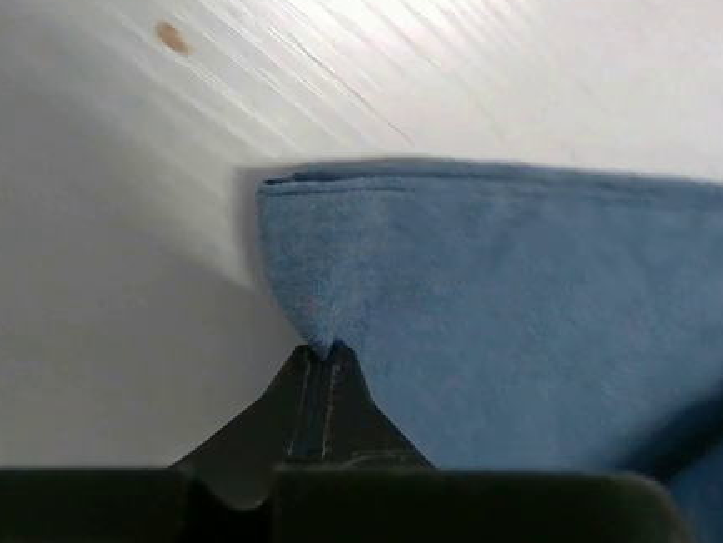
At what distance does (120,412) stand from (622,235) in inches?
5.10

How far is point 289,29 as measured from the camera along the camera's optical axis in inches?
4.72

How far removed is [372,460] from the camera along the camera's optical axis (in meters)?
0.08

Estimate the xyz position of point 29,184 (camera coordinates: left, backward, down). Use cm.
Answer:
(6.2, -12.0, -1.6)

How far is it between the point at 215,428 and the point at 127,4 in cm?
9.8

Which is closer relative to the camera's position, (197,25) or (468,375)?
(197,25)

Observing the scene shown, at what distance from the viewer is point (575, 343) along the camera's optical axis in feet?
0.58

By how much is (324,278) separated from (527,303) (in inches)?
2.15

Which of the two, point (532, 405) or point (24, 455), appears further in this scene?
point (532, 405)

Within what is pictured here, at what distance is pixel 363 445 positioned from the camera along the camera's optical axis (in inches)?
3.44

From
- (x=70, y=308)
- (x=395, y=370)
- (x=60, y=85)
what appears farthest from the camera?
(x=395, y=370)

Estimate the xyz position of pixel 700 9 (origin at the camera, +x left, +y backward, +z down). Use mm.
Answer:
(-73, -142, -56)

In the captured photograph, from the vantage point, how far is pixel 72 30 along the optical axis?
4.32 inches

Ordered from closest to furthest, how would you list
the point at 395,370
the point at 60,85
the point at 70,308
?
the point at 60,85 → the point at 70,308 → the point at 395,370

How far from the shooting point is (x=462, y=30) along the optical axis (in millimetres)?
129

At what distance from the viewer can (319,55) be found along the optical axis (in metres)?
0.12

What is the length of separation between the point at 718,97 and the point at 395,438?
0.395ft

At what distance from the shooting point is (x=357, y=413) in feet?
0.33

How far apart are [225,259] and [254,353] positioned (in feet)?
0.09

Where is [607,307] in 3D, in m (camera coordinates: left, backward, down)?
(-0.065, -0.175, 0.010)

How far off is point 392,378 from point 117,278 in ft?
0.23

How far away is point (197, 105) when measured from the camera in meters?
0.12
